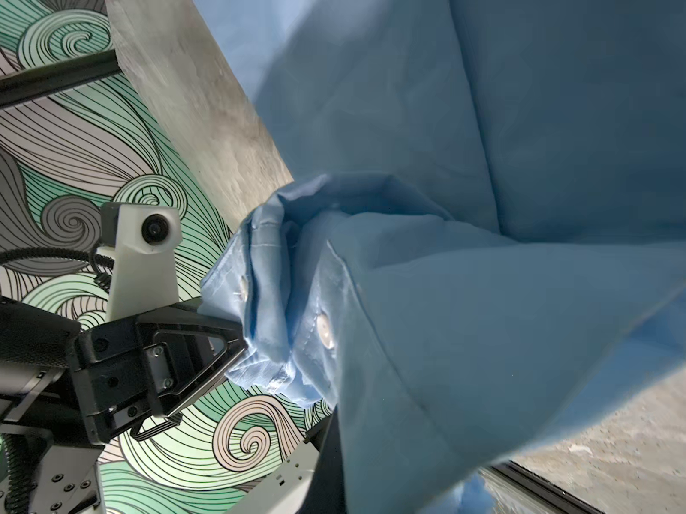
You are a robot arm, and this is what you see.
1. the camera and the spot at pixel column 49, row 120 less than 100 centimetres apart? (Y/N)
Y
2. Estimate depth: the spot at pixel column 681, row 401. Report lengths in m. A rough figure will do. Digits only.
0.15
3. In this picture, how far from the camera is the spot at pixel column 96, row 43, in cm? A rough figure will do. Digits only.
57
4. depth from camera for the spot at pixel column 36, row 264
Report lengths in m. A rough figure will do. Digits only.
0.56
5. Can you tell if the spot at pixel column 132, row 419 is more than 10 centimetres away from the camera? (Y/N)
Y
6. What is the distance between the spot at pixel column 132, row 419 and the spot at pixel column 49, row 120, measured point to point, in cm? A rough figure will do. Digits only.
68
